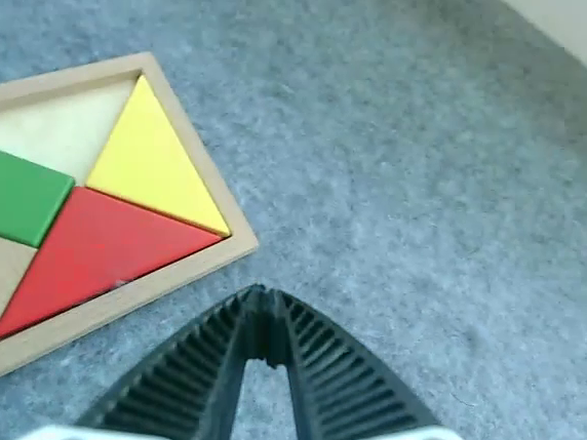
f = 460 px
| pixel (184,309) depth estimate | 20.8 centimetres |
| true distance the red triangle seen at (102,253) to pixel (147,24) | 14.0 centimetres |
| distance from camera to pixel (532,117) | 34.5 centimetres |
